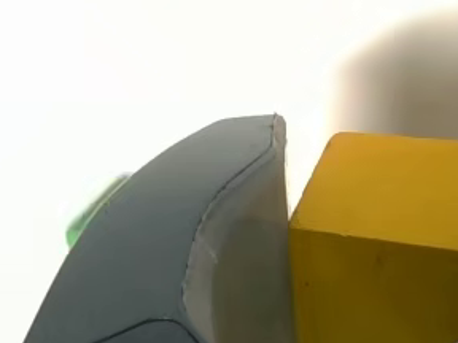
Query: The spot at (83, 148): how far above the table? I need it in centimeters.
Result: approximately 0.0 cm
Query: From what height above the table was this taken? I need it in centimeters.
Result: approximately 17.7 cm
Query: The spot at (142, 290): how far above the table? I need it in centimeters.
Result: approximately 12.5 cm
